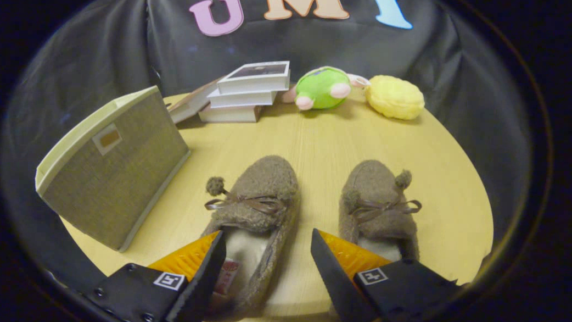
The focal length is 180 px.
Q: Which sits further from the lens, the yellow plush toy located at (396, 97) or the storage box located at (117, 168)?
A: the yellow plush toy
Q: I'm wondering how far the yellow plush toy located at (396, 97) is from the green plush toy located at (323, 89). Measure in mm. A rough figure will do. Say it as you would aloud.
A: one hundred ninety-one millimetres
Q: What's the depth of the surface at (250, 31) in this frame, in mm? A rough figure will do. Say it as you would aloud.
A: five hundred ninety-eight millimetres
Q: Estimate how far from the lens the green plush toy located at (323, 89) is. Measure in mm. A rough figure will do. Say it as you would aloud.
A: three hundred seventy-three millimetres
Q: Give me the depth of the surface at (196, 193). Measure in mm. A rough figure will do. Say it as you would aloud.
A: two hundred fifty-eight millimetres
